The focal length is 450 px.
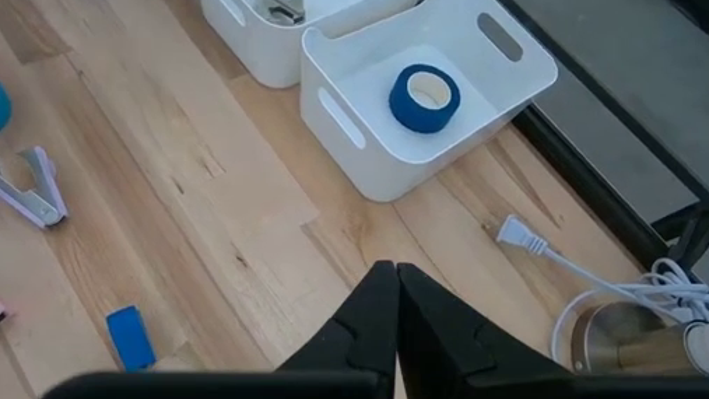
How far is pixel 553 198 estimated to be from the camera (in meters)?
0.431

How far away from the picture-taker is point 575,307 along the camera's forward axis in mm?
382

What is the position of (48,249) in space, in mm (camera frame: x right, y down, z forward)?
(-208, 34, 307)

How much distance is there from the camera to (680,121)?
6.060 ft

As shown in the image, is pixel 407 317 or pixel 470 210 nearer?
pixel 407 317

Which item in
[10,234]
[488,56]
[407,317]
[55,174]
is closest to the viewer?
[407,317]

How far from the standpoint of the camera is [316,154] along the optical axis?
0.390m

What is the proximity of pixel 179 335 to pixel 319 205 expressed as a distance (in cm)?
14.1

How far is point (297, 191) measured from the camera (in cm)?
37.1

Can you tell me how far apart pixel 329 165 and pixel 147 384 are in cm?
35.7

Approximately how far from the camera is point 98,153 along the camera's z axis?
13.60 inches

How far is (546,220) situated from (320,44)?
0.254 metres

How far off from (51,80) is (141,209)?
5.41 inches

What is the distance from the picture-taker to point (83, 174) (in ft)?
1.100

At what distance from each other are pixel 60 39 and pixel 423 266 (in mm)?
357

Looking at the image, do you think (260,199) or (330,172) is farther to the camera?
(330,172)

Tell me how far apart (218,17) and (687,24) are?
8.512 ft

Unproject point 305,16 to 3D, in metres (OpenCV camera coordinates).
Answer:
(-0.045, -0.170, 0.423)

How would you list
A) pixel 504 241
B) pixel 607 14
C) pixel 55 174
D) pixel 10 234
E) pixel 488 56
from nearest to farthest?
pixel 10 234 < pixel 55 174 < pixel 504 241 < pixel 488 56 < pixel 607 14

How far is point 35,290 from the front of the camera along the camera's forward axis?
294 mm

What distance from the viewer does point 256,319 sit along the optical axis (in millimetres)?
319

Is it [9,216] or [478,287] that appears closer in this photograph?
[9,216]

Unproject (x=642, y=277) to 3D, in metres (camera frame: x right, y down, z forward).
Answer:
(0.257, 0.070, 0.403)
